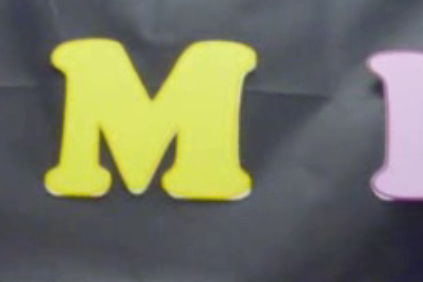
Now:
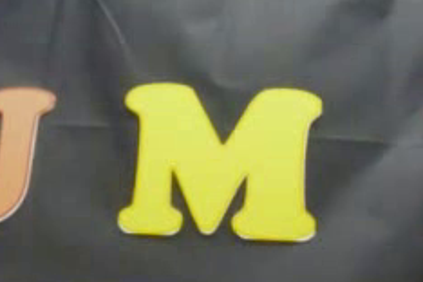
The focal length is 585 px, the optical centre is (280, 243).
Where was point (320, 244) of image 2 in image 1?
[256, 203]
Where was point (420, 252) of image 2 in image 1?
[362, 210]
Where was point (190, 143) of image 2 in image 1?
[118, 100]
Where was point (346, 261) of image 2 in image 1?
[283, 220]
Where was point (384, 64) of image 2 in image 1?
[324, 16]
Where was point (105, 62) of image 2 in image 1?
[32, 21]
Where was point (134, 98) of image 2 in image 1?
[60, 55]
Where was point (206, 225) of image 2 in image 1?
[136, 184]
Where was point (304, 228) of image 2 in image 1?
[239, 186]
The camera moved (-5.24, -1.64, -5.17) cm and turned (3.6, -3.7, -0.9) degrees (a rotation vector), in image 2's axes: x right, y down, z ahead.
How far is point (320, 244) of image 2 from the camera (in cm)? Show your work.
In image 1: (256, 203)
Lens distortion: too large to triangulate
Depth by eye: about 105.5 cm
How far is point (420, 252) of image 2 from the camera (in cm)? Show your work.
In image 1: (362, 210)
Lens distortion: too large to triangulate
Depth by eye: about 106.3 cm
